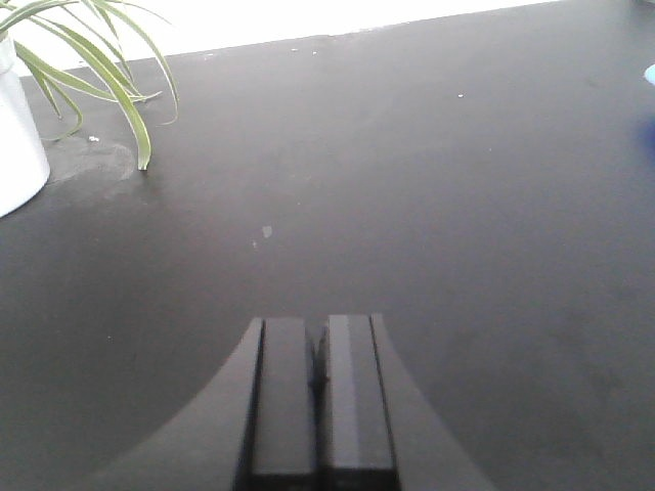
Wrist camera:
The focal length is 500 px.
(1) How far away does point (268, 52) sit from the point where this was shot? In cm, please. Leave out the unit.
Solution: 70.1
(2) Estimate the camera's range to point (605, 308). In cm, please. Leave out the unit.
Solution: 27.8
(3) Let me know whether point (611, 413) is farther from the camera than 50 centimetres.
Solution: no
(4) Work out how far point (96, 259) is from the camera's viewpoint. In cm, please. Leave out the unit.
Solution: 37.4
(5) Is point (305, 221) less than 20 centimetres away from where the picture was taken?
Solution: no
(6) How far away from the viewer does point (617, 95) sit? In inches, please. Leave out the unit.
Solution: 18.7
